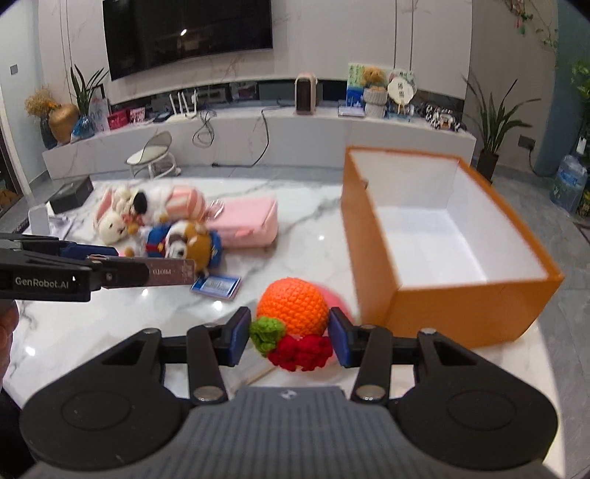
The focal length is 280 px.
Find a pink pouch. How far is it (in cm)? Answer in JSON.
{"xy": [251, 221], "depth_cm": 38.3}
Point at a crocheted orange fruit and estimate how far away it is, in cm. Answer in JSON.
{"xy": [293, 304], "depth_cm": 13.5}
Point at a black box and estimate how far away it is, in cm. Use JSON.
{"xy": [72, 193], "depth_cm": 53.5}
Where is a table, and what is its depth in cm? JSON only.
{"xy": [313, 228], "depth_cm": 45.3}
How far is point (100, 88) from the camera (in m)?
1.549
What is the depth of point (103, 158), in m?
1.724
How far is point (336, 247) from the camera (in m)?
0.417
